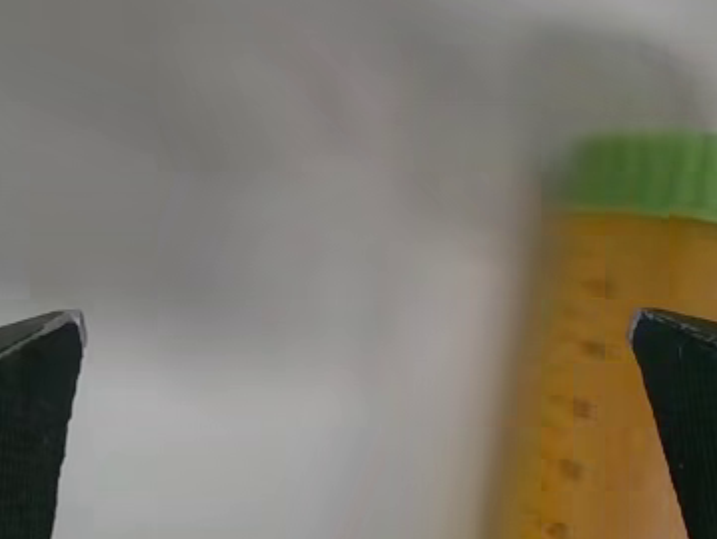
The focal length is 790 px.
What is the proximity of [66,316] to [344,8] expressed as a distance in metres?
0.069

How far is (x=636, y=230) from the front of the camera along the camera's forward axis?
0.452ft

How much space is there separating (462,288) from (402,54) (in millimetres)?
41

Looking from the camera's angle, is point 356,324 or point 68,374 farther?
point 356,324

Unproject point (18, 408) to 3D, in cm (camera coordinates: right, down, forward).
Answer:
(-3.4, 1.4, 7.7)

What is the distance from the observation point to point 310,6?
0.128 metres

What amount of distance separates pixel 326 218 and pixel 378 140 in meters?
0.016

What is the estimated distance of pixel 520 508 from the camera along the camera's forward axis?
149 millimetres

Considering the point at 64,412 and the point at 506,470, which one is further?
the point at 506,470

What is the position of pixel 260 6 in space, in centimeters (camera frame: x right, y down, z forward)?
(-1.6, -4.3, 12.6)

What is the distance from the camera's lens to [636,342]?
104 mm

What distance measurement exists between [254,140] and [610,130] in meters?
0.062

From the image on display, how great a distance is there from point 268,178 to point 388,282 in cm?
2.7

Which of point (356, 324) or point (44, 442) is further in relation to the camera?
point (356, 324)

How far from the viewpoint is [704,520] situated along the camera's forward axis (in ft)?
0.286

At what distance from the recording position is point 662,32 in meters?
0.142

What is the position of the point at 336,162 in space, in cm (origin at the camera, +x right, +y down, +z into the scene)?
(-0.4, -1.8, 13.1)

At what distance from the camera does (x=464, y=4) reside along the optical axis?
13.4 cm

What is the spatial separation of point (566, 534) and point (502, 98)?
7.9cm

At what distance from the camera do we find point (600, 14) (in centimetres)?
13.9

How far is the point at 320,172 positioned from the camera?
131mm
